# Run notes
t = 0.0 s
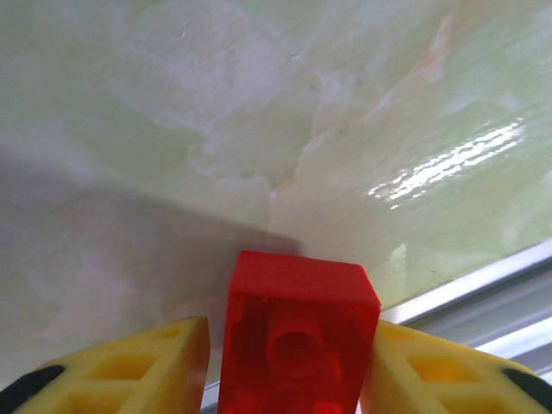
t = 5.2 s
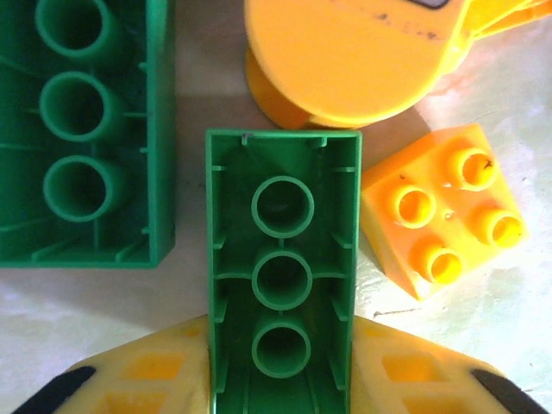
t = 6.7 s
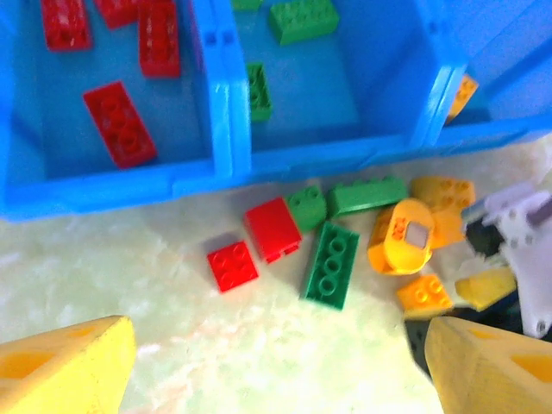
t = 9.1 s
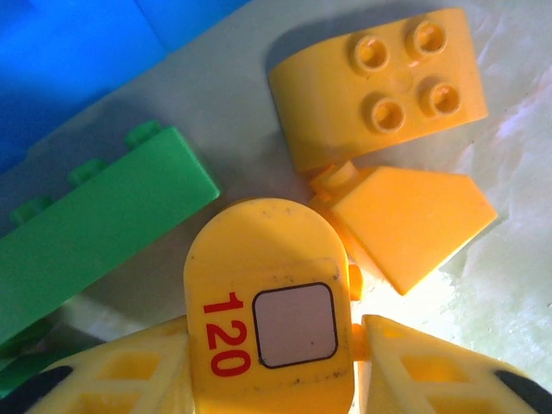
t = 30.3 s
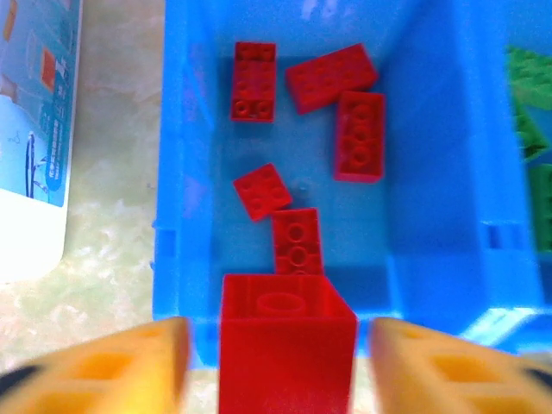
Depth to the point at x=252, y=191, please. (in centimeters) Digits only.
23.9
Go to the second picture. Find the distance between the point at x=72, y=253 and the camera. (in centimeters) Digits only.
7.3
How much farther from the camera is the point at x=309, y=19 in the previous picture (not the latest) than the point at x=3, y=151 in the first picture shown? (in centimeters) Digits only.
2.1
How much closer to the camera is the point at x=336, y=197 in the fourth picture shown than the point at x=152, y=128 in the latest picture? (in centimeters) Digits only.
18.5
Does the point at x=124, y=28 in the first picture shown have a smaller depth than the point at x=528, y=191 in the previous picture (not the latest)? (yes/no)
Yes
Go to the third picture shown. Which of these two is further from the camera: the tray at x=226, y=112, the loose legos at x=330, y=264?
loose legos
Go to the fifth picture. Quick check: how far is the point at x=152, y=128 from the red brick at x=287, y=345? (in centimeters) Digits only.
23.4
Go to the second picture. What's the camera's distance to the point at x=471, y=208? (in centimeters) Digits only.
7.7
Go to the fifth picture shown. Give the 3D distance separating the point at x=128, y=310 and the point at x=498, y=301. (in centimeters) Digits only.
22.8
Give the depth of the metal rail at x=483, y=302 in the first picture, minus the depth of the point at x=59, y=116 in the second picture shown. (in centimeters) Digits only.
2.7
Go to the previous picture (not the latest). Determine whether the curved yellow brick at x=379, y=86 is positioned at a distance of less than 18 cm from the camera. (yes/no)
Yes
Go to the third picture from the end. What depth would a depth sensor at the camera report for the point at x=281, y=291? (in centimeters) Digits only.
27.7
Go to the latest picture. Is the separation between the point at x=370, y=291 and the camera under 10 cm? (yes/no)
No
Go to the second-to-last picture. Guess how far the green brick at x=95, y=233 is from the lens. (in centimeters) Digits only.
7.5
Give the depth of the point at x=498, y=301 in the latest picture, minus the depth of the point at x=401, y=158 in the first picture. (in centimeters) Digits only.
5.8
